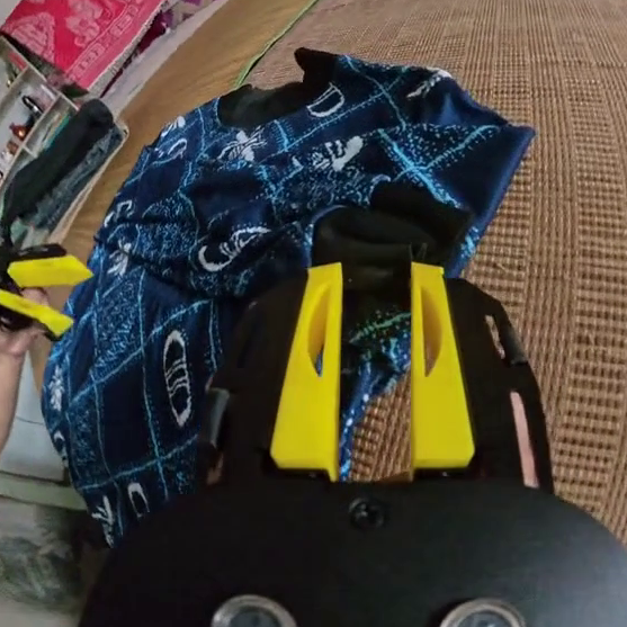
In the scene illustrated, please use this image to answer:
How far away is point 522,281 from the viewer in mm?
182

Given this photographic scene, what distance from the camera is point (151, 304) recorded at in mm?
373

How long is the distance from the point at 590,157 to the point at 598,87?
0.107 meters

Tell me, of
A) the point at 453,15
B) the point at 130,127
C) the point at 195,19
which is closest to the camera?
the point at 453,15

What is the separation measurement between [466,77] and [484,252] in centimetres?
22.5

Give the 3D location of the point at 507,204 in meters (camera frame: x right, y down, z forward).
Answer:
(0.147, -0.082, 0.200)

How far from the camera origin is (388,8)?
1.265 feet

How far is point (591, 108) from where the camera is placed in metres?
0.171

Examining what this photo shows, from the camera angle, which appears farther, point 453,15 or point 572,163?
point 453,15

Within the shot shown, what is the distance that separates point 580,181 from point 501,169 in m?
0.067

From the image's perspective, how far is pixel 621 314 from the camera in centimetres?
13.9

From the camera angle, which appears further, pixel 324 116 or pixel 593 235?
pixel 324 116

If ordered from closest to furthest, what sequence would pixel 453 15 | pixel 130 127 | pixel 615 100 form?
1. pixel 615 100
2. pixel 453 15
3. pixel 130 127

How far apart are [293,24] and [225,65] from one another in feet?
0.641

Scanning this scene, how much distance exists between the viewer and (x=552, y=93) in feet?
0.642

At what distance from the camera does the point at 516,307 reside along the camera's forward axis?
0.180 meters

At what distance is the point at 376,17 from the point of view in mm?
391

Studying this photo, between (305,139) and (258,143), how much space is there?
80mm

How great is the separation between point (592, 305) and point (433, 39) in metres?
0.397

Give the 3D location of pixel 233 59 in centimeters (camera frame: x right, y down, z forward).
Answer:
(-23.1, -61.1, 61.9)

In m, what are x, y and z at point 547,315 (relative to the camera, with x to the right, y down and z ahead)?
(0.150, 0.006, 0.167)

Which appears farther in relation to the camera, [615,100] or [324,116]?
[324,116]

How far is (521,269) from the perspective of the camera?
18.5cm
